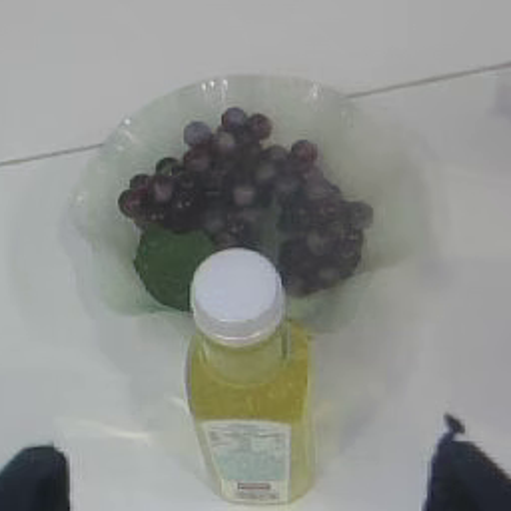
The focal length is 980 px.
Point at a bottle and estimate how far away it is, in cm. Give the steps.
Location: (248, 356)
Edge pixels: (186, 379), (308, 374)
Apparent span = sqrt((308 - 186)^2 + (379 - 374)^2) = 122 px
True span: about 5.9 cm
Distance from the camera = focal length * true span / apparent span = 980 * 5.9 / 122 = 47.4 cm
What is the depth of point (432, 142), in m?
0.71
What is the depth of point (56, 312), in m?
0.66
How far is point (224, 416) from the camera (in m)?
0.47
